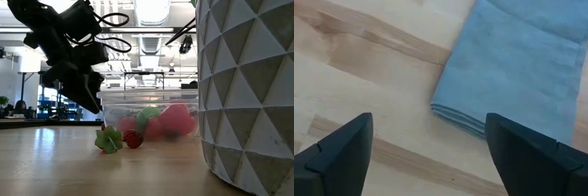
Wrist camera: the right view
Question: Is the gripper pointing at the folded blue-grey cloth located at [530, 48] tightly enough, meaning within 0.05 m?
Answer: No

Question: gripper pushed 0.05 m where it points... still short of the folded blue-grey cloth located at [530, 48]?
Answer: Yes

